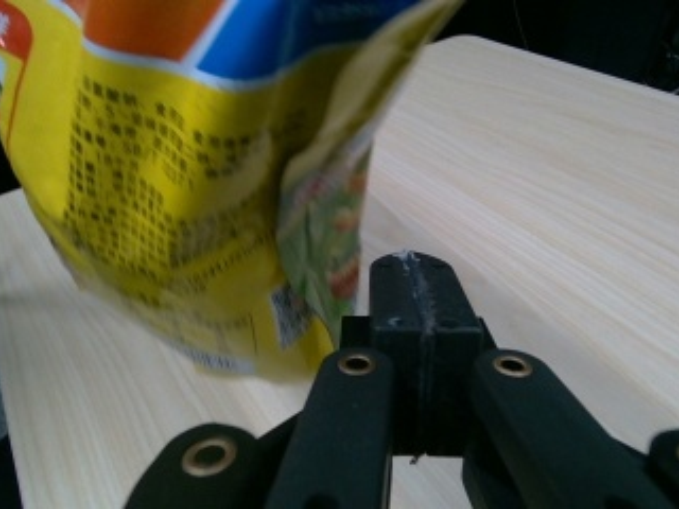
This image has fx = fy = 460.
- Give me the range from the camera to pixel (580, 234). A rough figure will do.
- Approximately 31 cm.
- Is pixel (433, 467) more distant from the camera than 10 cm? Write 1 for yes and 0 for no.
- 1
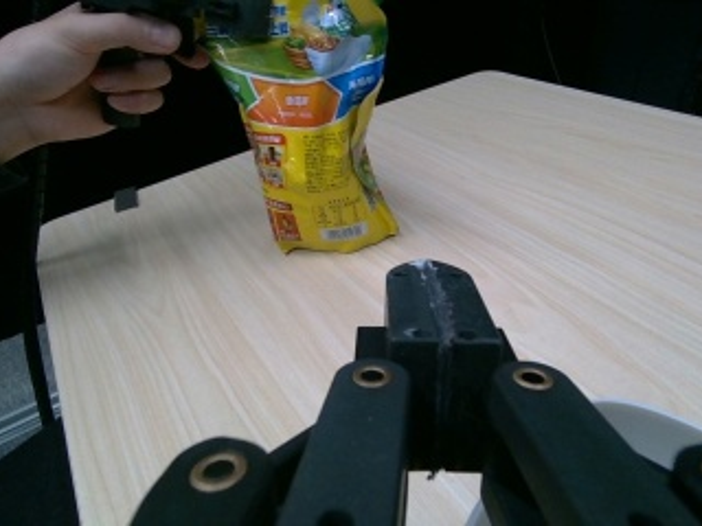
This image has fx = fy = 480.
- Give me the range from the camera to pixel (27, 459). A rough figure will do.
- Approximately 35 cm.
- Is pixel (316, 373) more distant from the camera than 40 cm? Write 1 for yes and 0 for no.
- 0
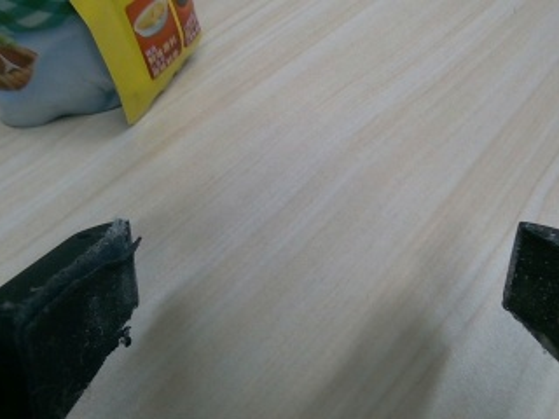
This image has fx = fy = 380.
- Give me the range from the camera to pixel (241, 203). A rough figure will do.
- Approximately 13 cm.
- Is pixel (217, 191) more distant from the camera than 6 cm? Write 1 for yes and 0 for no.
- 1
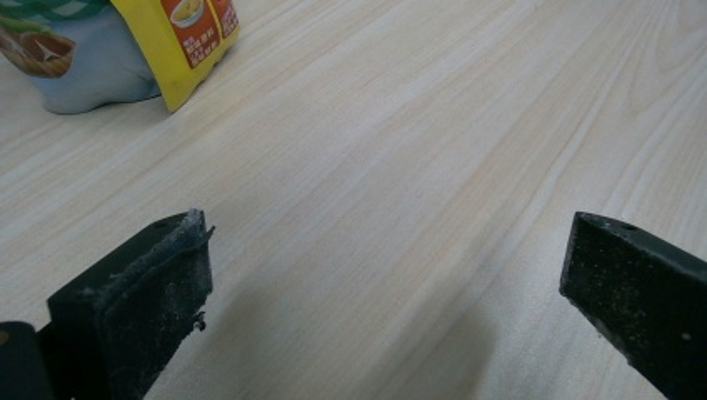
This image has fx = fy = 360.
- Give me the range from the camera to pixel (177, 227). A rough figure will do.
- Approximately 7 cm.
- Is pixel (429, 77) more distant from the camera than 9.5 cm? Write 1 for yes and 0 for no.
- 1
